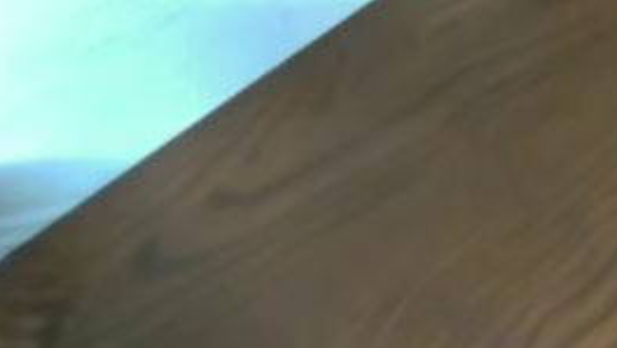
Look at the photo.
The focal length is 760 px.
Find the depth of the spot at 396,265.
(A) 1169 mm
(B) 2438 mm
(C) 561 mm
C
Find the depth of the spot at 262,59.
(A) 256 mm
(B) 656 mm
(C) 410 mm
B
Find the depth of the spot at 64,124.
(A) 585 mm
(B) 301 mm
A
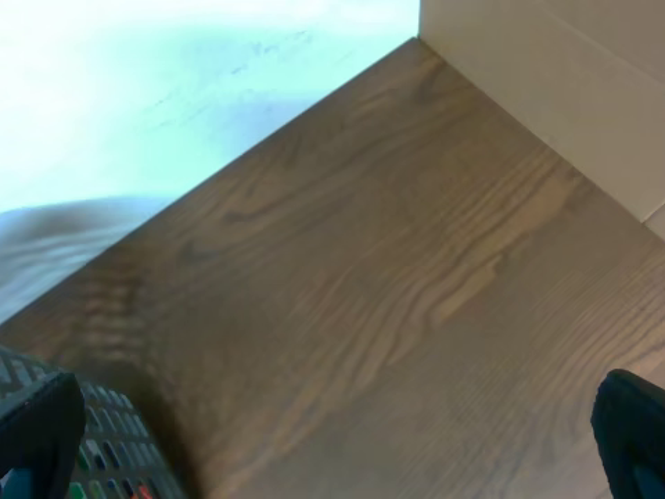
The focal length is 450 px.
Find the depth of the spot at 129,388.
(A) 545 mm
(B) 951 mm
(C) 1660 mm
A
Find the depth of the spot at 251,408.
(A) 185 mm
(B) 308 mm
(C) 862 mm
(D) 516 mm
D
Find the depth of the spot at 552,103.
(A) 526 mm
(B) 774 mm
A
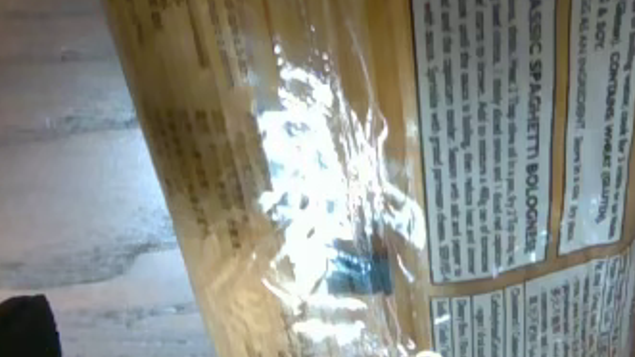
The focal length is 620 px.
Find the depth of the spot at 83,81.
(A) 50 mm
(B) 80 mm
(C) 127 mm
C
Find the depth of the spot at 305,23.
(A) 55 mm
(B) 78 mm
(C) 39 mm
B
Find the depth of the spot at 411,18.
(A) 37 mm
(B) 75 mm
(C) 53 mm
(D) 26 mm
B
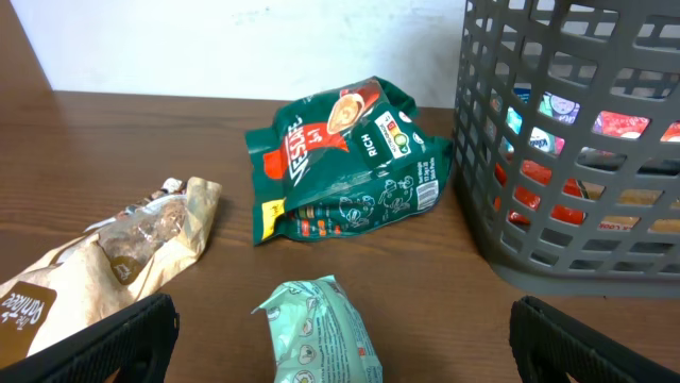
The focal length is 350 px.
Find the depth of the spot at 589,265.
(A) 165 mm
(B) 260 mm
B
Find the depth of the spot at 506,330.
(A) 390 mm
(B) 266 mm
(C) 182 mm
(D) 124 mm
B
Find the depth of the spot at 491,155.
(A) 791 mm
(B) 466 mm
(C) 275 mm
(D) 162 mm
C
